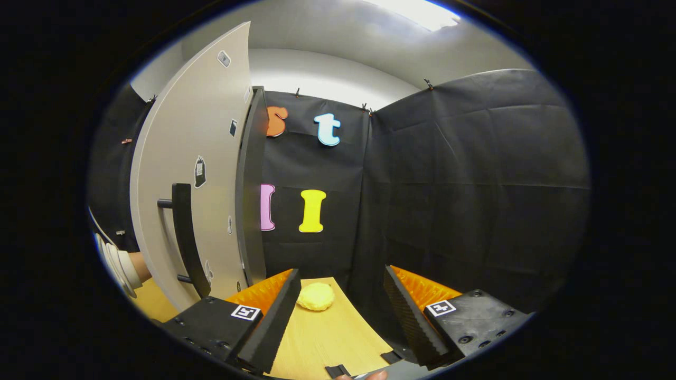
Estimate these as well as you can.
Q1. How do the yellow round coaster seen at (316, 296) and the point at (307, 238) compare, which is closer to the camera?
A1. yellow round coaster seen at (316, 296)

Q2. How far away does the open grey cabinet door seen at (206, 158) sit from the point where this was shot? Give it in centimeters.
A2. 6.2

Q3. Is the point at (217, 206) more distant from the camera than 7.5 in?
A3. No

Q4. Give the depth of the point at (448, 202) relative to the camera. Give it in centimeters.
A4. 15.4

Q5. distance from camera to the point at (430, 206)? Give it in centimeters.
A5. 17.4

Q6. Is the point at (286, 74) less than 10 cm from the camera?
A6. No

